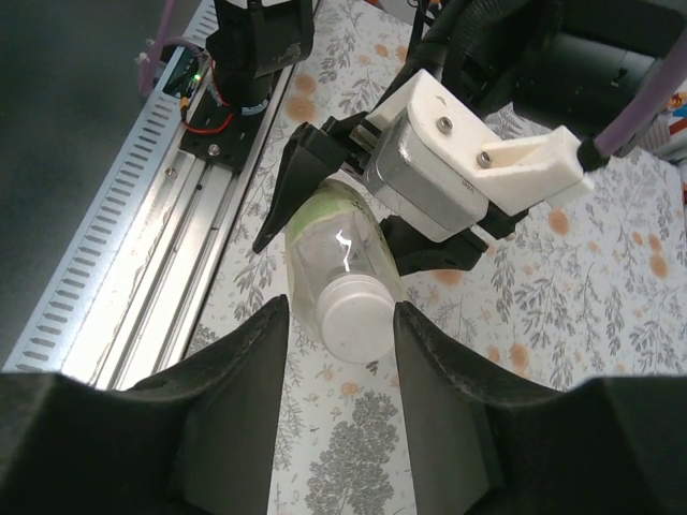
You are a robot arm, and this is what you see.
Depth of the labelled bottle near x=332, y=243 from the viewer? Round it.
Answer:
The camera is separated from the labelled bottle near x=332, y=243 by 19cm.
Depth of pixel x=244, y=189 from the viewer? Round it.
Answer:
The camera is separated from pixel x=244, y=189 by 47cm.
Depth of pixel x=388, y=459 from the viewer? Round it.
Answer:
The camera is separated from pixel x=388, y=459 by 43cm.
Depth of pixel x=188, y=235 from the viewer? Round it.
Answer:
The camera is separated from pixel x=188, y=235 by 43cm.
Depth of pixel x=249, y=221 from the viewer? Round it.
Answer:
The camera is separated from pixel x=249, y=221 by 46cm.
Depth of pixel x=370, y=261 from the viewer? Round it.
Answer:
The camera is separated from pixel x=370, y=261 by 19cm.
